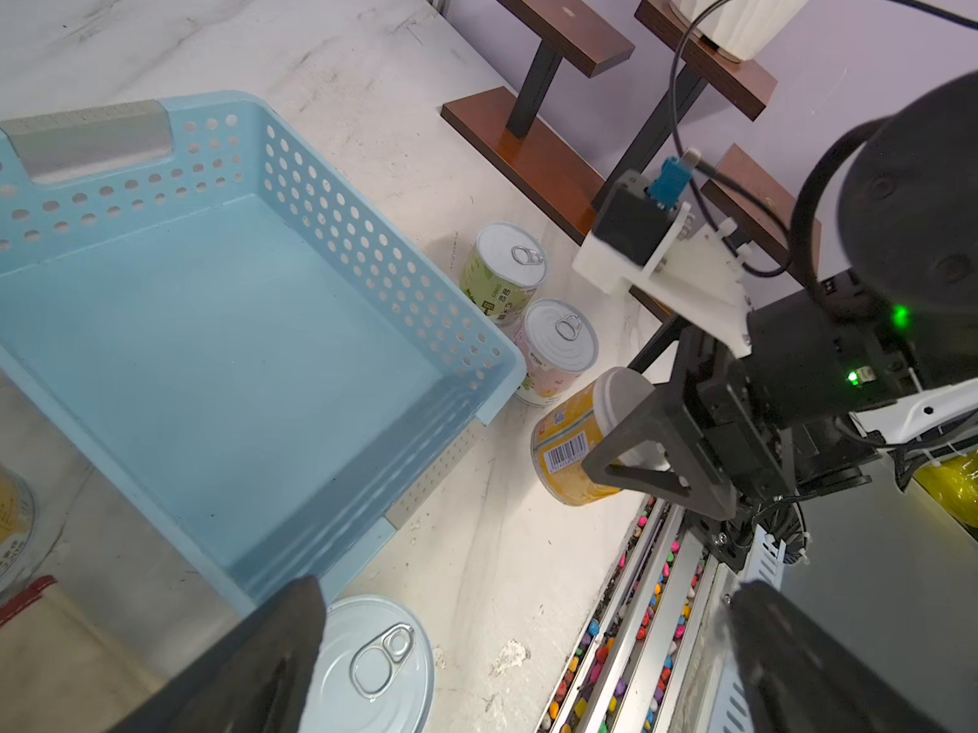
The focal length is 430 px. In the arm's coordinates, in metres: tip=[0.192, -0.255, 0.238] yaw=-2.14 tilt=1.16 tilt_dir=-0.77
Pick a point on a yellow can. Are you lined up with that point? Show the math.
Yellow can: pixel (369, 665)
Spot straight below the gripper: (393, 662)
Gap right in the image ≈ -0.011 m
Gap up in the image ≈ -0.002 m
Image right, in the arm's axes = (cos(yaw), sin(yaw)) = (cos(-2.14), sin(-2.14)) = (-0.539, -0.842)
Image up, in the arm's axes = (-sin(yaw), cos(yaw)) = (0.842, -0.539)
Move = gap right * image right + gap up * image up = -0.011 * (-0.539, -0.842) + (-0.002) * (0.842, -0.539) = (0.004, 0.010) m
Goal = tip + move = (0.192, -0.255) + (0.004, 0.010) = (0.196, -0.245) m
Length of the move = sqrt(0.004^2 + 0.010^2) = 0.011 m
Lined up (within 0.02 m)? 0.011 < 0.02, so yes
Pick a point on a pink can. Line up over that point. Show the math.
Pink can: pixel (556, 350)
Spot straight below the gripper: (393, 662)
Gap right in the image ≈ 0.096 m
Gap up in the image ≈ 0.216 m
Image right, in the arm's axes = (cos(yaw), sin(yaw)) = (cos(-2.14), sin(-2.14)) = (-0.539, -0.842)
Image up, in the arm's axes = (-sin(yaw), cos(yaw)) = (0.842, -0.539)
Move = gap right * image right + gap up * image up = 0.096 * (-0.539, -0.842) + 0.216 * (0.842, -0.539) = (0.130, -0.197) m
Goal = tip + move = (0.192, -0.255) + (0.130, -0.197) = (0.322, -0.452) m
Length of the move = sqrt(0.130^2 + (-0.197)^2) = 0.236 m
Lined up to begin with (within 0.02 m)? 0.236 >= 0.02, so no
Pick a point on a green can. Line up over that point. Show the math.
Green can: pixel (507, 265)
Spot straight below the gripper: (393, 662)
Gap right in the image ≈ 0.046 m
Gap up in the image ≈ 0.290 m
Image right, in the arm's axes = (cos(yaw), sin(yaw)) = (cos(-2.14), sin(-2.14)) = (-0.539, -0.842)
Image up, in the arm's axes = (-sin(yaw), cos(yaw)) = (0.842, -0.539)
Move = gap right * image right + gap up * image up = 0.046 * (-0.539, -0.842) + 0.290 * (0.842, -0.539) = (0.219, -0.195) m
Goal = tip + move = (0.192, -0.255) + (0.219, -0.195) = (0.411, -0.450) m
Length of the move = sqrt(0.219^2 + (-0.195)^2) = 0.293 m
Lined up to begin with (within 0.02 m)? 0.293 >= 0.02, so no
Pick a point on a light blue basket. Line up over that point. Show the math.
Light blue basket: pixel (362, 252)
Spot straight below the gripper: (393, 662)
Gap right in the image ≈ -0.075 m
Gap up in the image ≈ 0.260 m
Image right, in the arm's axes = (cos(yaw), sin(yaw)) = (cos(-2.14), sin(-2.14)) = (-0.539, -0.842)
Image up, in the arm's axes = (-sin(yaw), cos(yaw)) = (0.842, -0.539)
Move = gap right * image right + gap up * image up = -0.075 * (-0.539, -0.842) + 0.260 * (0.842, -0.539) = (0.259, -0.077) m
Goal = tip + move = (0.192, -0.255) + (0.259, -0.077) = (0.451, -0.332) m
Length of the move = sqrt(0.259^2 + (-0.077)^2) = 0.270 m
Lined up to begin with (within 0.02 m)? 0.270 >= 0.02, so no
